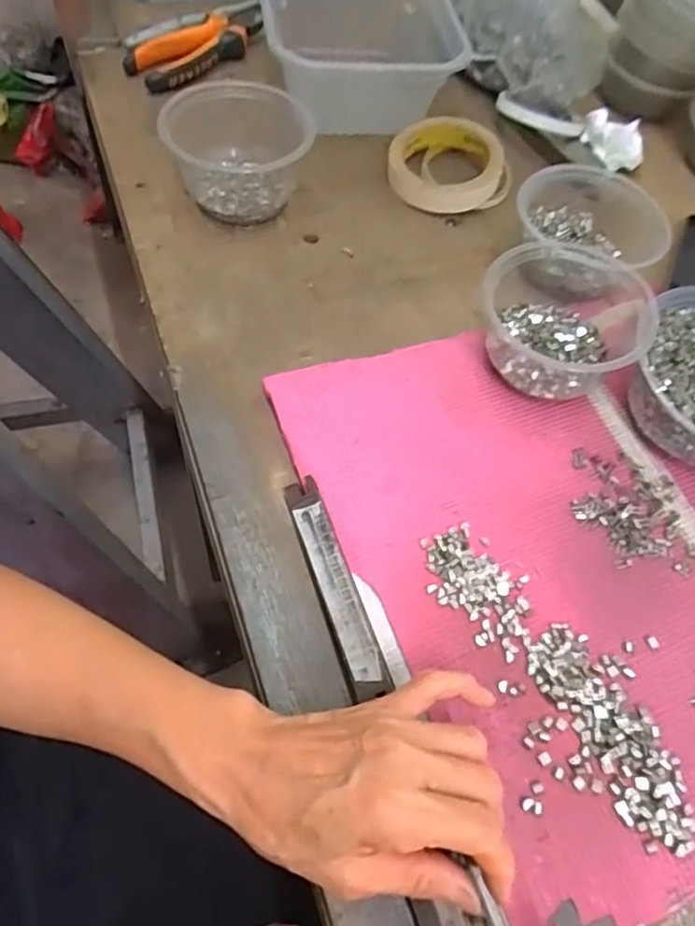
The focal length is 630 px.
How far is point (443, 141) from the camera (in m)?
0.553
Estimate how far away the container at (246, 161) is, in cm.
51.6
